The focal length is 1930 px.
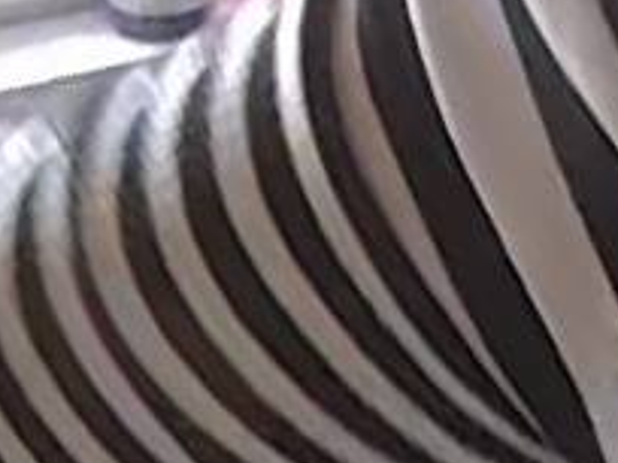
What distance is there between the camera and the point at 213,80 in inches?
13.67

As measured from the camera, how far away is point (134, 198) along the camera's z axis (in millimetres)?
353

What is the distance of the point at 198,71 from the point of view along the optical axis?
357mm

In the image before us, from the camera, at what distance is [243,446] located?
0.37 metres

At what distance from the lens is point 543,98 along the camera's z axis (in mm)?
282

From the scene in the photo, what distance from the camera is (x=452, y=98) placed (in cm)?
29.7

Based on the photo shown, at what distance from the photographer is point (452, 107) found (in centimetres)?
29.7

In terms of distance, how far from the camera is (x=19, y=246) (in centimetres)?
37.8

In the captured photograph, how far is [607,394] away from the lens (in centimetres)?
27.5
